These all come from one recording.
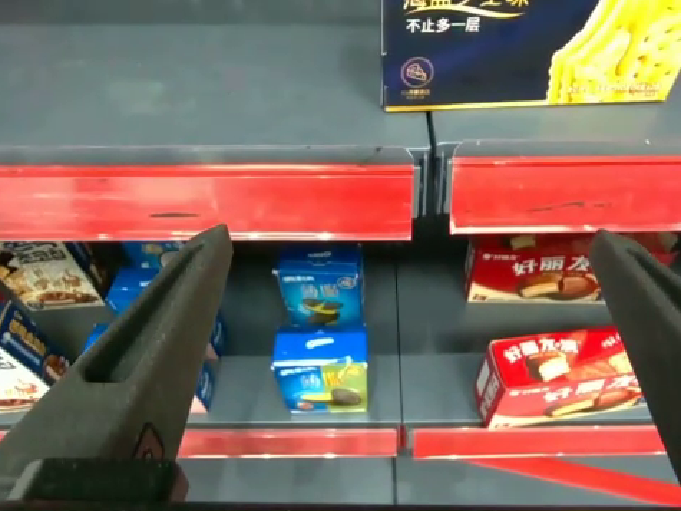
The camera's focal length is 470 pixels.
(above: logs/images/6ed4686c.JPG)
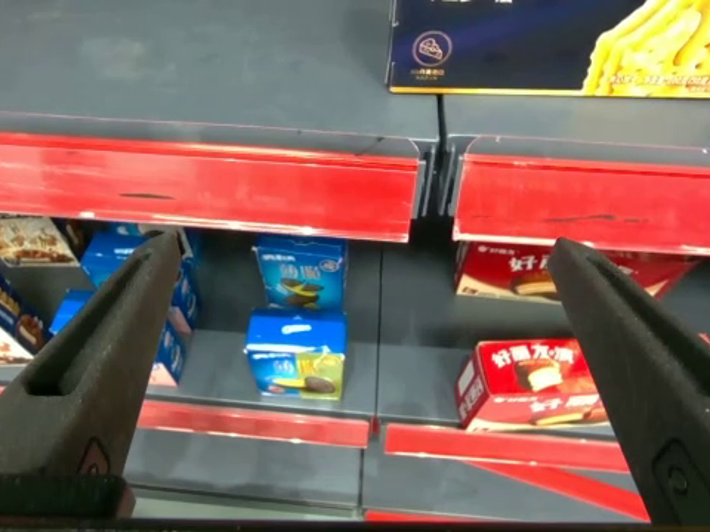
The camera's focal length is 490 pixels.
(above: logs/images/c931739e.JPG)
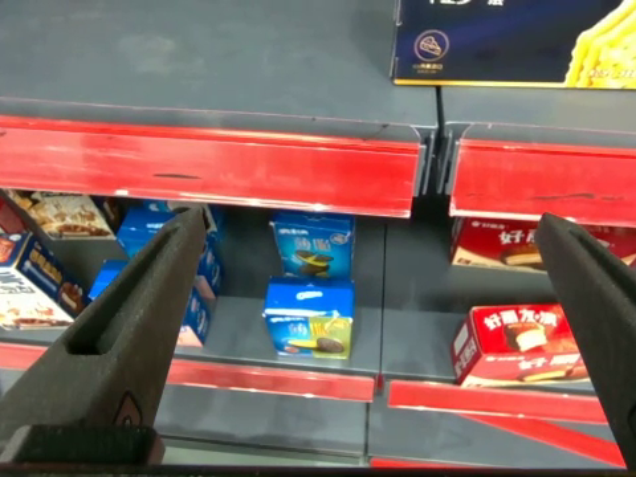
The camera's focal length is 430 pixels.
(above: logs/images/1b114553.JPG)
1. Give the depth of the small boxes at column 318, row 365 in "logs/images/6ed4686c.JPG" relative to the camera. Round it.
Approximately 49 centimeters.
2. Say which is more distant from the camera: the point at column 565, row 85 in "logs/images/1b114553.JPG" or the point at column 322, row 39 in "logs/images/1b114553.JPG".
I think the point at column 322, row 39 in "logs/images/1b114553.JPG".
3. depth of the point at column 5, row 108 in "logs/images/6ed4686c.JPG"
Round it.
Around 28 centimeters.
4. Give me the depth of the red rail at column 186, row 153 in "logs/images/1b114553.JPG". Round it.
It's about 23 centimeters away.
